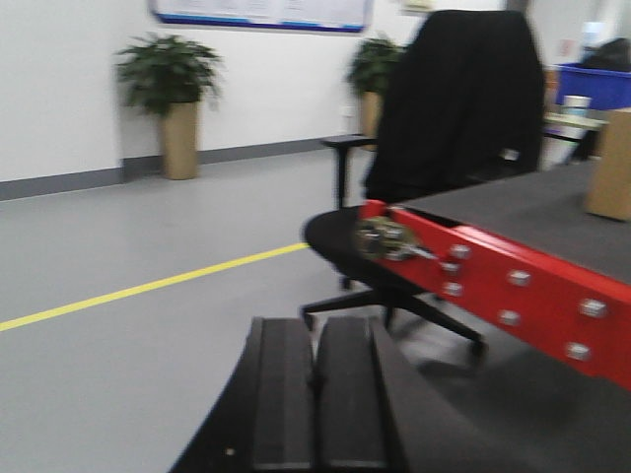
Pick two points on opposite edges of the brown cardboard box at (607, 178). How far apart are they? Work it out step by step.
Real size ≈ 16.5 cm
Endpoints: (607, 118), (607, 218)
Size in pixels = 218 − 118 = 100 px
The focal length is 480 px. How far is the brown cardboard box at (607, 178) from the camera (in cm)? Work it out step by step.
Distance = focal length × real size / size in pixels = 480 × 16.5 / 100 = 79.2 cm
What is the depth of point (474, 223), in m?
0.747
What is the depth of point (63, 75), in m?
3.076
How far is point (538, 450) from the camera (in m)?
1.302
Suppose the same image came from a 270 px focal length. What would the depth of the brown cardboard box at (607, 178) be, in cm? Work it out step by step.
Distance = focal length × real size / size in pixels = 270 × 16.5 / 100 = 44.5 cm
